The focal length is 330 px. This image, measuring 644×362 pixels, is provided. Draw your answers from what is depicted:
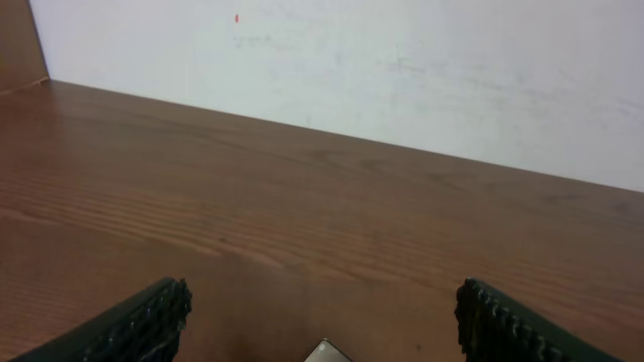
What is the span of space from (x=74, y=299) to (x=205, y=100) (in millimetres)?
423

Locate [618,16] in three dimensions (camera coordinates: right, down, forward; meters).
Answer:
(0.450, -0.253, 0.498)

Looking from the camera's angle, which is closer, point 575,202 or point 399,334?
point 399,334

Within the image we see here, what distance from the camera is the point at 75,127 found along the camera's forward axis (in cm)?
47.7

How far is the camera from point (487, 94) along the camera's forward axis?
0.565 metres

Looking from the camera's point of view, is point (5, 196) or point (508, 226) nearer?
point (5, 196)

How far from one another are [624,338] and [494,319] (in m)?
0.364

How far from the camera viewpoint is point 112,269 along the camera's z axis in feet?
0.926

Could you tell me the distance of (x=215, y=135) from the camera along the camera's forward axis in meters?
0.528

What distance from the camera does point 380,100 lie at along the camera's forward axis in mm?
580

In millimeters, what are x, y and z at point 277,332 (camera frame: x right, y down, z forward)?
(-38, 121, 261)

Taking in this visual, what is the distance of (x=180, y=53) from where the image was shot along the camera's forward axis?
0.560m

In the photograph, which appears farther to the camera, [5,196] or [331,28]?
[331,28]

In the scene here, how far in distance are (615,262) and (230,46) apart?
2.110 ft

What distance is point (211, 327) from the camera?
254 millimetres

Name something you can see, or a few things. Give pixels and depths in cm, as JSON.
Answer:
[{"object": "white wall", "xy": [404, 69], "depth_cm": 55.2}]

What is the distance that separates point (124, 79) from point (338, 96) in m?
0.392

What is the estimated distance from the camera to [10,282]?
0.841ft
